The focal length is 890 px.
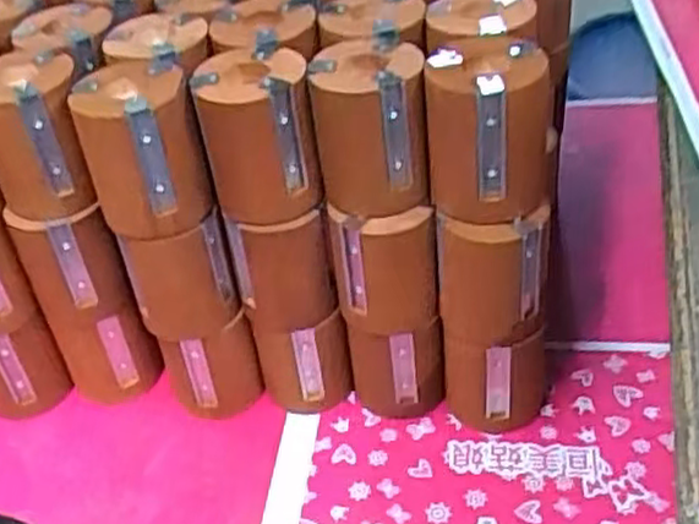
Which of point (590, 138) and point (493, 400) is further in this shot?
point (590, 138)

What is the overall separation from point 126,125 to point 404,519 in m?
0.353

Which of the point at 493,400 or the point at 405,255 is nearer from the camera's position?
the point at 405,255

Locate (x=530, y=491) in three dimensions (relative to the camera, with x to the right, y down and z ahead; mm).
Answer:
(139, 176, 689)

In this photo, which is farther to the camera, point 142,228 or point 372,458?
point 372,458

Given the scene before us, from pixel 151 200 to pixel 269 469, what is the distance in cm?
25.4

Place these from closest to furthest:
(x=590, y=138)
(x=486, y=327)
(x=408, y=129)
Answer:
(x=408, y=129) < (x=486, y=327) < (x=590, y=138)

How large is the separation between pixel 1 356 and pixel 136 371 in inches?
4.35

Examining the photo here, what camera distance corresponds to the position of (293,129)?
1.979 feet

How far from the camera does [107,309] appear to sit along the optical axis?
72.3 centimetres

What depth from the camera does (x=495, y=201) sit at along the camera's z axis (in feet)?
2.043

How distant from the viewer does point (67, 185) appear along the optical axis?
647 mm

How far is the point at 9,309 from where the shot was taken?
0.716 m

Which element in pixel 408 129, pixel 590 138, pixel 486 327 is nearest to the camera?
pixel 408 129

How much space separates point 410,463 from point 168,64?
0.359m

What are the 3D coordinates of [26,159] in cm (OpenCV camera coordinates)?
(-23.3, -7.4, 64.3)

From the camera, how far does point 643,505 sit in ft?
2.201

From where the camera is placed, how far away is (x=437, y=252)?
25.63 inches

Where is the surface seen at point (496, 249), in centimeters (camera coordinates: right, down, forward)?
(10.4, -0.9, 63.2)

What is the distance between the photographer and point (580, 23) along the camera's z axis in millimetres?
1722

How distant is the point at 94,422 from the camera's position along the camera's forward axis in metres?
0.788

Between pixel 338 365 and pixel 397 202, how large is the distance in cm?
16.5

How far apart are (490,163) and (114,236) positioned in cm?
27.7
